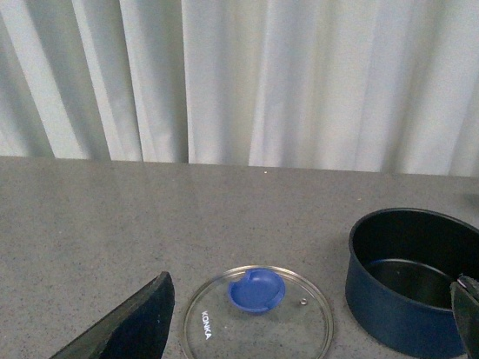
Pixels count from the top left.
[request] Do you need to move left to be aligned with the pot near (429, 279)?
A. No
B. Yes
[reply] A. No
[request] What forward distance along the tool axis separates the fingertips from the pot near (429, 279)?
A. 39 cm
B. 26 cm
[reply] B. 26 cm
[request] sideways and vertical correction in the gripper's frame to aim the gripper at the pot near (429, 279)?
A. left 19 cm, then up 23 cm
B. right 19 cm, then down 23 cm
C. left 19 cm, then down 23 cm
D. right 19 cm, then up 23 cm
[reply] B. right 19 cm, then down 23 cm
